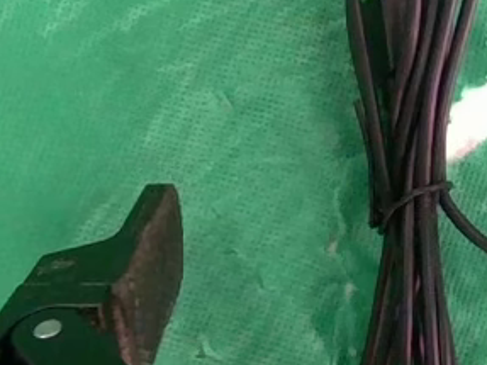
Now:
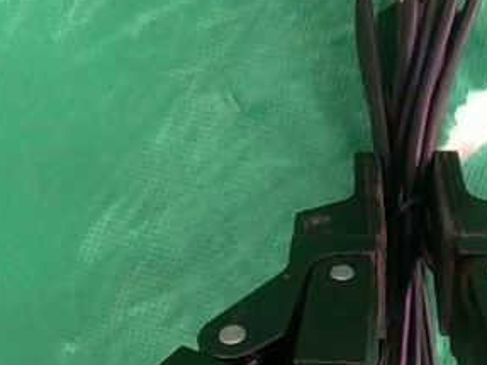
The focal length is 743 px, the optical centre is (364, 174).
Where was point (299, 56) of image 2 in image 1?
[292, 52]
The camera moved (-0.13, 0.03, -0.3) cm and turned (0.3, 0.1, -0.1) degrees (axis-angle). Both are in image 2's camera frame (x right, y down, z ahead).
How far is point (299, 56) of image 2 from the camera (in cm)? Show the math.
In image 1: (292, 52)
Lens distortion: small
Without the rotation = (292, 52) rotated by (-0.3, -0.1, 0.1) degrees = (291, 56)
Shift in x = 291 - 299 = -8 px, too small to triangulate
Depth: about 15.8 cm
